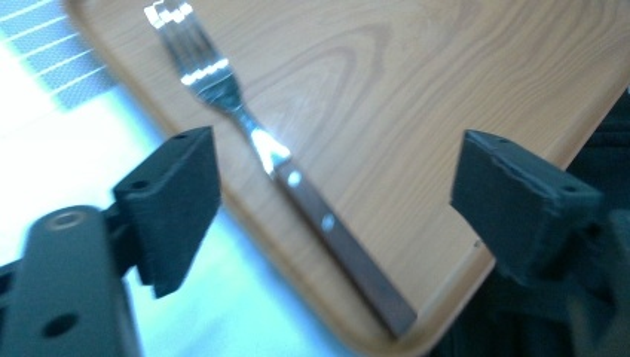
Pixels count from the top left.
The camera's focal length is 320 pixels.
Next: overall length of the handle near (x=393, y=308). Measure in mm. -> It measures roughly 100 mm.
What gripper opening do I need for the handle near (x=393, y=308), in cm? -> I'd say 1.4 cm.
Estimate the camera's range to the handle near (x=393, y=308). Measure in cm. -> About 15.6 cm.
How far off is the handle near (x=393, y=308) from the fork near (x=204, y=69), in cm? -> 15.9 cm
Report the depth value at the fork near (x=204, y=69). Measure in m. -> It's about 0.177 m away.
